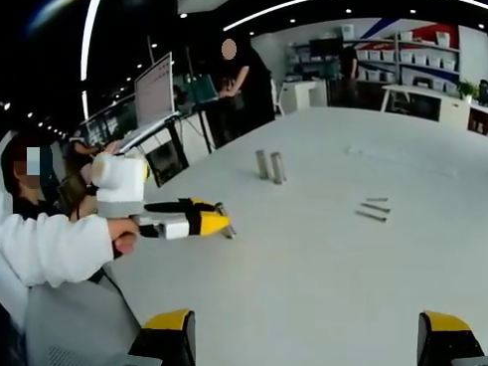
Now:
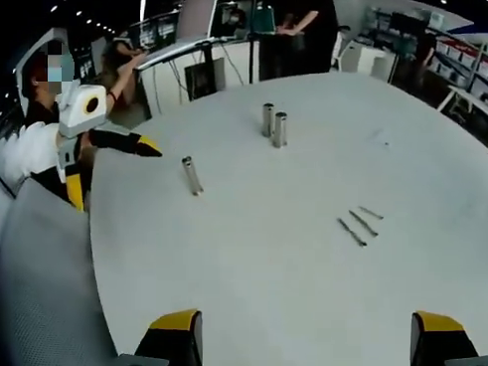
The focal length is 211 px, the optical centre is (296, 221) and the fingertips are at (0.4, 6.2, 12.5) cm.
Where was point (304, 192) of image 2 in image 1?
[320, 205]
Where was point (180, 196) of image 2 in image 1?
[217, 244]
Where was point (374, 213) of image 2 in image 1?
[380, 198]
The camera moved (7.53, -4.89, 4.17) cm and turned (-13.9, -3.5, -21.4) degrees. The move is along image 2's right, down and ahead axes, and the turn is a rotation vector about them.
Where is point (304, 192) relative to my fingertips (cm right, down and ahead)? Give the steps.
Same point in image 1: (320, 205)
Lens distortion: small
With the camera's turn undone = (320, 205) rotated by (13.9, 3.5, 21.4) degrees = (349, 165)
Disparity in x = 349 - 304 = 45 px
Pixels from centre = 349 - 296 = 53 px
Depth = (focal length * move right - pixels from centre * move ahead) / disparity = (211 * 7.53 - 53 * 4.17) / 45 = (1588.83 - 221.01) / 45 = 1367.82 / 45 = 30.4 cm
Right of the camera = (x - centre x) * depth / focal length = (304 - 296) * 30.4 / 211 = 1.2 cm
Down from the camera = (y - centre y) * depth / focal length = (192 - 221) * 30.4 / 211 = -4.2 cm
From the fingertips = (right, down, depth) - fingertips = (1.2, -4.2, 30.4) - (0.4, 6.2, 12.5) = (0.8, -10.4, 17.9) cm
Would the fingertips close on that exact spot? no
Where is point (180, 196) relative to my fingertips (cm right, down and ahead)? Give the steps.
Same point in image 1: (217, 244)
Lens distortion: too large to triangulate
Depth: about 28.1 cm
Right of the camera: about -17.4 cm
Down from the camera: about -3.7 cm
From the fingertips = (right, down, depth) - fingertips = (-17.4, -3.7, 28.1) - (0.4, 6.2, 12.5) = (-17.8, -9.9, 15.6) cm
Would the fingertips close on that exact spot? no
